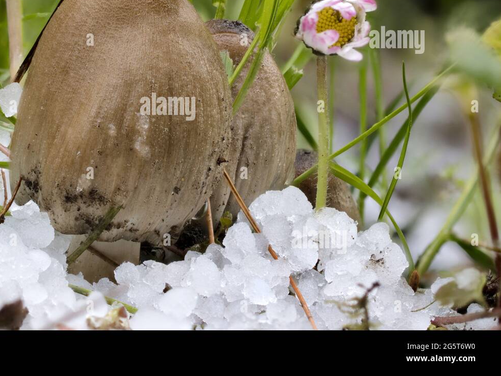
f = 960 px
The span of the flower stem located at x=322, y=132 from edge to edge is 0.2 centimetres.
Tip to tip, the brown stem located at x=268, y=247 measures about 3.8 centimetres.
